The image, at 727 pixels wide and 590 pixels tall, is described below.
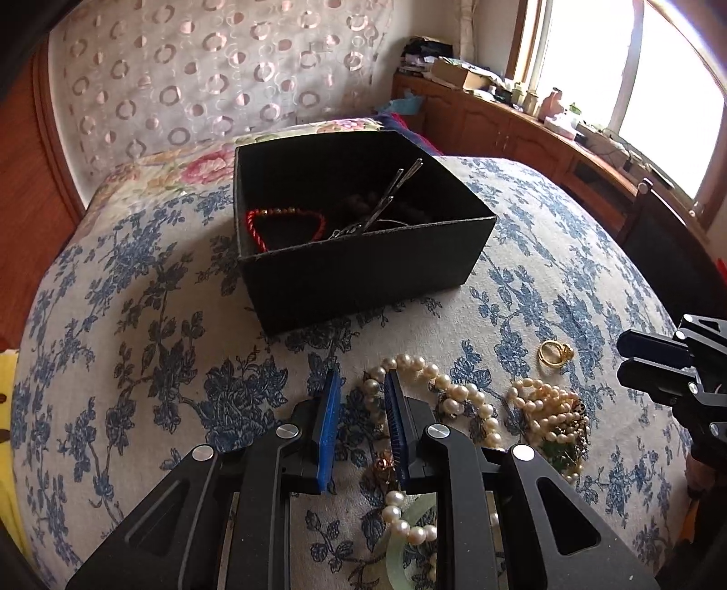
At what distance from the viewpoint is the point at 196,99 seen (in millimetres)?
1163

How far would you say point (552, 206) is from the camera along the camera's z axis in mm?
271

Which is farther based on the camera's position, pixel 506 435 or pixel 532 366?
pixel 532 366

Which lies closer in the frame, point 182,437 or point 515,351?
point 182,437

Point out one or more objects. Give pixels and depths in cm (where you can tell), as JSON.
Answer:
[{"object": "wooden cabinet", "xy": [523, 132], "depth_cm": 99.0}, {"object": "long pearl necklace", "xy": [455, 395]}, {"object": "red cord bracelet", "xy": [284, 223]}, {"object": "bunched pearl strand", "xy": [555, 413]}, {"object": "gold ring", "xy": [555, 352]}, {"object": "black open box", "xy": [364, 268], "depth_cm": 12.4}]

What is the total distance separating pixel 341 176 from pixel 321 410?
18.0 cm

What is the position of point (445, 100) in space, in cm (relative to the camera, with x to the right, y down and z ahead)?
(50.6, -128.9, 132.5)

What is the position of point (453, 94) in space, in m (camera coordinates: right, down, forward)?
(0.540, -1.283, 1.239)

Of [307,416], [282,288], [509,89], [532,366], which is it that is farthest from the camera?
[509,89]

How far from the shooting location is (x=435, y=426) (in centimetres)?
7.9

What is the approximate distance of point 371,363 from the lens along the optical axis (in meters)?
0.14

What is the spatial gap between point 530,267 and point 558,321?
0.171ft

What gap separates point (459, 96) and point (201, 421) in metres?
1.82

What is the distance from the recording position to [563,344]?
14.6cm

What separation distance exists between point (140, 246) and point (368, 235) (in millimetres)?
204

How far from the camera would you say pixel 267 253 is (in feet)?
0.32

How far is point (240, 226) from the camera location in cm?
11.6

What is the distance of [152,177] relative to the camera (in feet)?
2.58
